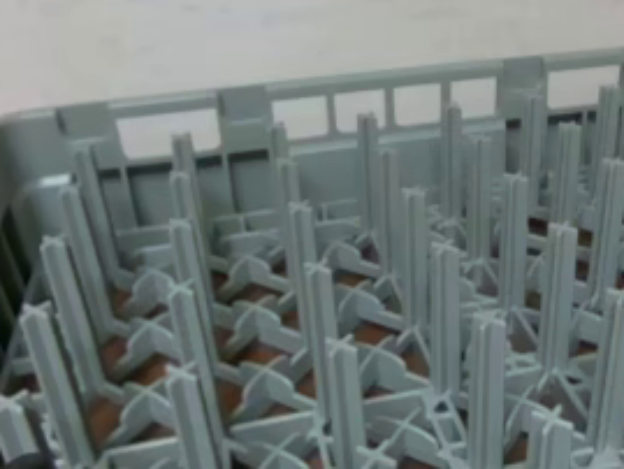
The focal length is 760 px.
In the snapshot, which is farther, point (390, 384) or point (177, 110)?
point (177, 110)

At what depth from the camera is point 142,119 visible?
513mm

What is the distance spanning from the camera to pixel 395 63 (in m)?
0.610

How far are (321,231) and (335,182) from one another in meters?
0.043

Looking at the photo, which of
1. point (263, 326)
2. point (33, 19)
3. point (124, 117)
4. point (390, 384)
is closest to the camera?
point (390, 384)

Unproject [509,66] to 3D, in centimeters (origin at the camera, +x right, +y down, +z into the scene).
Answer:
(13.4, -11.4, 49.7)

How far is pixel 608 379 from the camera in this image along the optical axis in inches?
11.05

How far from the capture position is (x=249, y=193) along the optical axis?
0.506 meters

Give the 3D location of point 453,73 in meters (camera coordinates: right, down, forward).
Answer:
(0.095, -0.107, 0.492)

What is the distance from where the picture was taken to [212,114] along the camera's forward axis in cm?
50.6

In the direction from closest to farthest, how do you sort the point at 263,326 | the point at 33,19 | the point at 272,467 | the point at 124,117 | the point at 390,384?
the point at 272,467 → the point at 390,384 → the point at 263,326 → the point at 124,117 → the point at 33,19

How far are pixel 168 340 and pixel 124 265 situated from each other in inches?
4.05

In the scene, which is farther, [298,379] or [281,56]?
[281,56]

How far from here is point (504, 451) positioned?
0.309 meters

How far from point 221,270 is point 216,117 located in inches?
4.03

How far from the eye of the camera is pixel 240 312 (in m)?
0.407

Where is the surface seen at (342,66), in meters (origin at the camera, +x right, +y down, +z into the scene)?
(0.026, -0.134, 0.605)

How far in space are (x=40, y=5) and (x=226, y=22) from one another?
12.7cm

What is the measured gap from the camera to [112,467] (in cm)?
32.6

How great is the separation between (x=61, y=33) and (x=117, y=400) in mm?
314

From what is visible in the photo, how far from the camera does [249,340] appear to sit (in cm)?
39.4

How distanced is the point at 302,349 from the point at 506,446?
11.4 cm

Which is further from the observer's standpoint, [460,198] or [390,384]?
[460,198]
